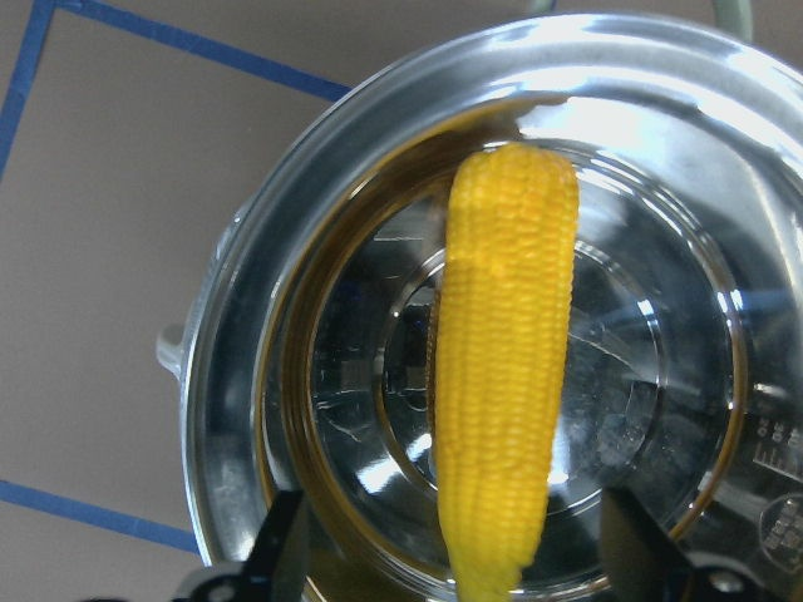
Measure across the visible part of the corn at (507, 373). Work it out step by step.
Real span ~ 4.3 cm
Endpoints: (436, 367), (562, 378)
Apparent span = sqrt((562 - 436)**2 + (378 - 367)**2) = 126 px
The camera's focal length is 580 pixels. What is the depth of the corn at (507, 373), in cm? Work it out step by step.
Distance = focal length * real span / apparent span = 580 * 4.3 / 126 = 19.8 cm
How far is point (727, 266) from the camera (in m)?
0.231
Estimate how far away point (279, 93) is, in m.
0.292
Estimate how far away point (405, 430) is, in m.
0.262
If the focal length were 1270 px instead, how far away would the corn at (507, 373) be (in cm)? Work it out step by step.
Distance = focal length * real span / apparent span = 1270 * 4.3 / 126 = 43.3 cm
